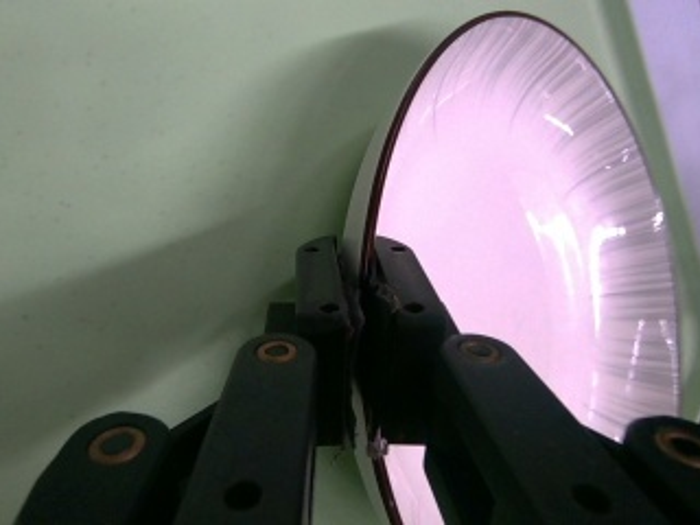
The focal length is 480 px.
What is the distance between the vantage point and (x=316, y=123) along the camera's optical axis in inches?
5.39

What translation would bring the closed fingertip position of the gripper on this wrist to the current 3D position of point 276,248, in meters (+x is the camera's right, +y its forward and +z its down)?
(-0.019, 0.011, -0.011)

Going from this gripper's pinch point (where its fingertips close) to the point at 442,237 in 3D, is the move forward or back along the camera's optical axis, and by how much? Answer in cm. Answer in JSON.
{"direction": "forward", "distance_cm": 5.3}

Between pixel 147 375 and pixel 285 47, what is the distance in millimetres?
95

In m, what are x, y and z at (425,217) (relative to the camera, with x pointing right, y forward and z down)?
(0.025, 0.160, -0.015)

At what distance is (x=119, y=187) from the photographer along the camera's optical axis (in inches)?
3.92

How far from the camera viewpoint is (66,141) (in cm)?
9.3

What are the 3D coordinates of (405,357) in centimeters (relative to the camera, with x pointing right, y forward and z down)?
(0.9, 7.9, 1.6)

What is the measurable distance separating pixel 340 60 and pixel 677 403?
193 millimetres

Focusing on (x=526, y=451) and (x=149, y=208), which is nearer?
(x=526, y=451)

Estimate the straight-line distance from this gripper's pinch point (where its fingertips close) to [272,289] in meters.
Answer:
0.021

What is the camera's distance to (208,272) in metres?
0.112

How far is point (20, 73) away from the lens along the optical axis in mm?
88

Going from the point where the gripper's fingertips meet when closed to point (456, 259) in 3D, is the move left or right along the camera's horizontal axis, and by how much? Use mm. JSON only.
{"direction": "right", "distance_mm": 38}

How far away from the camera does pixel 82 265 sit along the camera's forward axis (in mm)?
93

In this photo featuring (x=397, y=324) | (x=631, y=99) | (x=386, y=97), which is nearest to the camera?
(x=397, y=324)

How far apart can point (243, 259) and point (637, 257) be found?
0.177 m

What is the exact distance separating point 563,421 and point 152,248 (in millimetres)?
86

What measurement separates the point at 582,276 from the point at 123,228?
0.188 meters

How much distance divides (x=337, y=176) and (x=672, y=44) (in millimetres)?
325

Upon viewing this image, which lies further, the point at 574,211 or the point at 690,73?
the point at 690,73

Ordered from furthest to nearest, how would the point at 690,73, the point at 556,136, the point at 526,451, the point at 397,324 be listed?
the point at 690,73
the point at 556,136
the point at 397,324
the point at 526,451

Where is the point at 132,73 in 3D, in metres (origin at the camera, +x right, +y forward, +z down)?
(-0.049, 0.103, -0.043)

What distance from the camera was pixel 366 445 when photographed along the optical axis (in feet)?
0.295

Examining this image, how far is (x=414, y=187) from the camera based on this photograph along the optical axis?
0.506 ft

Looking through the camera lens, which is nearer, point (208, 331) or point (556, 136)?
point (208, 331)

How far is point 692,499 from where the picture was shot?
0.053 meters
